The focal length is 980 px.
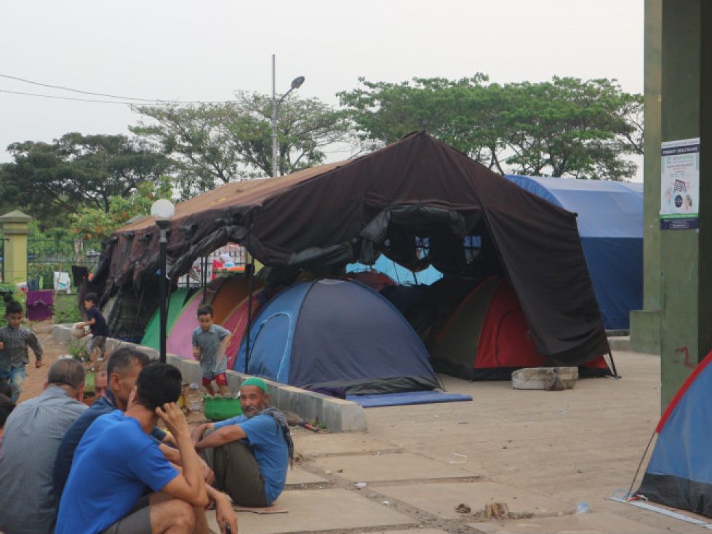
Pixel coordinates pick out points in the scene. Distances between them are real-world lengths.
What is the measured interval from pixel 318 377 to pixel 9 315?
4156 mm

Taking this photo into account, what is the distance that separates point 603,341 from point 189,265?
21.5 ft

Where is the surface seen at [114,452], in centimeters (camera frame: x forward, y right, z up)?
(453, -112, -86)

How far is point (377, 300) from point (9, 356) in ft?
17.7

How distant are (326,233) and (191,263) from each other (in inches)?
93.6

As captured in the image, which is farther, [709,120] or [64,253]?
[64,253]

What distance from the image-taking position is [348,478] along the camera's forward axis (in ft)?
27.6

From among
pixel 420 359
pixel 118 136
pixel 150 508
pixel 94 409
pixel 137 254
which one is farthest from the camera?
pixel 118 136

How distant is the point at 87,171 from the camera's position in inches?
2052

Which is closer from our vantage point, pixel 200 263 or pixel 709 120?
pixel 709 120

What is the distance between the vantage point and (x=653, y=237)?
20.0 metres

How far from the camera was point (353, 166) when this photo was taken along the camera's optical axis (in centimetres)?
1470

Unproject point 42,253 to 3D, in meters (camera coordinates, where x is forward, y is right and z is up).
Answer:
(32.31, -10.37, 0.44)

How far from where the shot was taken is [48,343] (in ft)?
73.4

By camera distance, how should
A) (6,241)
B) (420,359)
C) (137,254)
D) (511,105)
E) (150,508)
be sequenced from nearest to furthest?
(150,508), (420,359), (137,254), (6,241), (511,105)

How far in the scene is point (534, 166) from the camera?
42.2 metres

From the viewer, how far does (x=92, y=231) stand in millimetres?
33466

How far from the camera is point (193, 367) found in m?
14.9

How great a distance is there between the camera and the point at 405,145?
49.4 ft

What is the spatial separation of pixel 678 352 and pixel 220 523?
495 centimetres

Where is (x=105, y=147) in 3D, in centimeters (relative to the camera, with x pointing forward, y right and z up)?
(5369, -1378, 657)

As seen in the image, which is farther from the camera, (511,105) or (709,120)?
(511,105)

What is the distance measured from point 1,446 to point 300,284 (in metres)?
8.55
